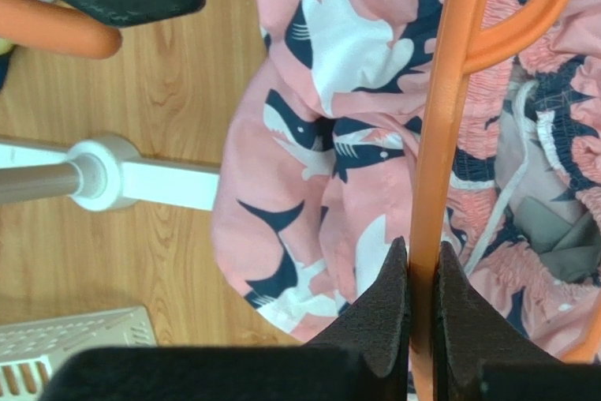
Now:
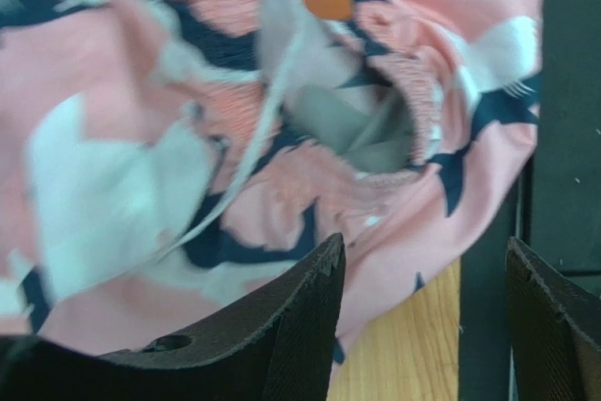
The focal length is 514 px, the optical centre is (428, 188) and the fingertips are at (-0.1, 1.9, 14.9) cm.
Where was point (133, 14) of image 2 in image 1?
[418, 154]
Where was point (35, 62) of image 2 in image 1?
[363, 193]
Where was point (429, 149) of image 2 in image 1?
out of view
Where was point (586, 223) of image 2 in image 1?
out of view
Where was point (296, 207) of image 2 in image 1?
[509, 290]
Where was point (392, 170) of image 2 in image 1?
[583, 277]
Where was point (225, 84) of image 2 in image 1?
[469, 191]
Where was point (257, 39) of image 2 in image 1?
[495, 161]
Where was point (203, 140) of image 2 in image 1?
[451, 233]
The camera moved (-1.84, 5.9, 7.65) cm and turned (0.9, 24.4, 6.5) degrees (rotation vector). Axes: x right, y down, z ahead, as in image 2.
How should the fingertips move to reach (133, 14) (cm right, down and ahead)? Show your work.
Match in image 1: (418, 154)
Lens distortion: small
Corrected for the turn = (418, 154) rotated by (-0.9, -24.4, -6.5) degrees = (179, 174)
Shift in y = 174 - 14 = 160 px
Pixels from centre = 174 - 188 = -14 px
Depth = (focal length * move down - pixels from centre * move ahead) / shift = (514 * 5.9 - (-14) * 7.65) / 160 = (3032.6 - (-107.1)) / 160 = 3139.7 / 160 = 19.6 cm
Right of the camera ~ -11.4 cm
Down from the camera ~ -6.7 cm
Offset = (right, down, depth) - fingertips = (-11.4, -6.7, 19.6) - (-0.1, 1.9, 14.9) = (-11.3, -8.6, 4.7) cm
Between the fingers? no
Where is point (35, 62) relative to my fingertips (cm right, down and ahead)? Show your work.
Match in image 1: (363, 193)
Lens distortion: small
Corrected for the turn = (363, 193) rotated by (-0.9, -24.4, -6.5) degrees = (114, 225)
Shift in y = 225 - 62 = 163 px
Pixels from centre = 225 - 188 = 37 px
Depth = (focal length * move down - pixels from centre * move ahead) / shift = (514 * 5.9 - 37 * 7.65) / 163 = (3032.6 - 283.05) / 163 = 2749.55 / 163 = 16.9 cm
Right of the camera ~ -13.1 cm
Down from the camera ~ -4.2 cm
Offset = (right, down, depth) - fingertips = (-13.1, -4.2, 16.9) - (-0.1, 1.9, 14.9) = (-13.0, -6.1, 2.0) cm
Between the fingers? no
